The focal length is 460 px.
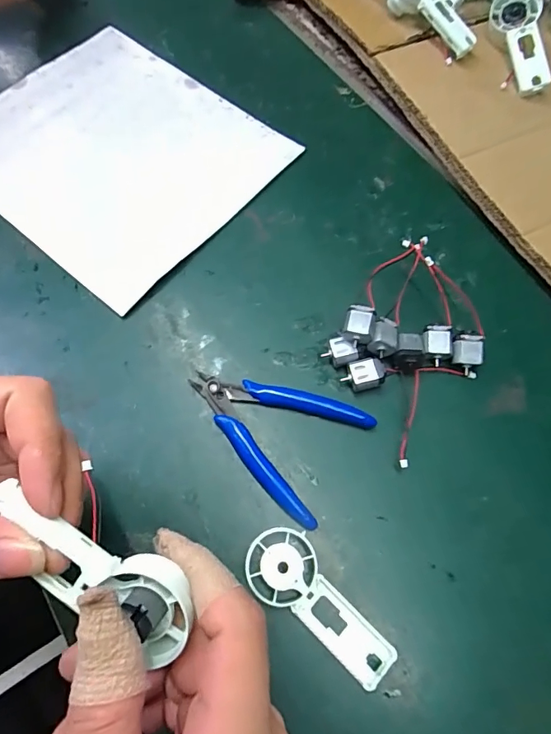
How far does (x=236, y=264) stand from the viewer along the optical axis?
1.140ft

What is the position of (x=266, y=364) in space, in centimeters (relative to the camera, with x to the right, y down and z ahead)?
(-0.7, -0.2, 31.9)

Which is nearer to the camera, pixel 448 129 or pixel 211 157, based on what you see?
pixel 448 129

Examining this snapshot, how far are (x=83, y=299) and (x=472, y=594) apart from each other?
0.32 metres

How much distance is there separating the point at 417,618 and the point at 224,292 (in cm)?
24.0

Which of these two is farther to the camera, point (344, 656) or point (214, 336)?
point (214, 336)

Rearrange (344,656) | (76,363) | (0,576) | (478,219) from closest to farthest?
(0,576) < (344,656) < (76,363) < (478,219)

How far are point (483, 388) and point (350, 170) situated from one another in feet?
0.68

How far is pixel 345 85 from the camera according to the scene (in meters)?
0.42

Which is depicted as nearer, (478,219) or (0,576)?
(0,576)

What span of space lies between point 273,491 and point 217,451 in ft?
0.15

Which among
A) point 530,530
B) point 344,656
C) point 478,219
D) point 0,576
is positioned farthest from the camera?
point 478,219

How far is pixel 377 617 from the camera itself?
26.4 cm

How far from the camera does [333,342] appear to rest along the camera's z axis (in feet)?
1.02

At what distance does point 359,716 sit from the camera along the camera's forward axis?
0.25 metres

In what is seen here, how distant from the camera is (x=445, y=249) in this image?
35.9 cm

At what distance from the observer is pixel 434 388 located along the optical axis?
31.3cm

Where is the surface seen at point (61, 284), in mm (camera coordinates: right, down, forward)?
(-157, -61, 334)

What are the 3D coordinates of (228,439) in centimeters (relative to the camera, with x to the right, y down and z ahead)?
(-3.0, 4.6, 29.7)

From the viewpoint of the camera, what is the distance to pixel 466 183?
0.36m

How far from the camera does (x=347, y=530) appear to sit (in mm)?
281

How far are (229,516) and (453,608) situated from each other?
13.8 centimetres

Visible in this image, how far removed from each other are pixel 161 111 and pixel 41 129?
103 mm
